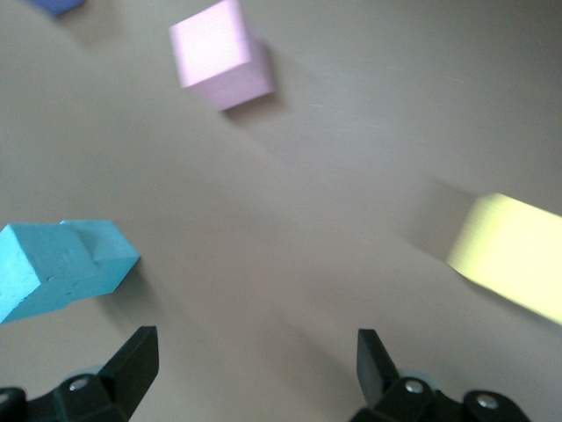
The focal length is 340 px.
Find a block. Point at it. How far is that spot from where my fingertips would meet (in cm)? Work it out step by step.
Where the fingertips would meet: at (260, 336), depth ≈ 16.4 cm
Block: at (55, 265), depth ≈ 29.2 cm
Ahead = object depth − fingertip depth = 29.2 − 16.4 = 12.8 cm
Right of the fingertips ≈ -18.6 cm
Down from the fingertips ≈ -1.3 cm
Total distance = √(ahead² + right² + down²) = √(12.8² + (-18.6)² + (-1.3)²) = 22.6 cm
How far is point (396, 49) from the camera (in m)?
0.304
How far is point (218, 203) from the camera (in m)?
0.356
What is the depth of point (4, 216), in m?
0.460
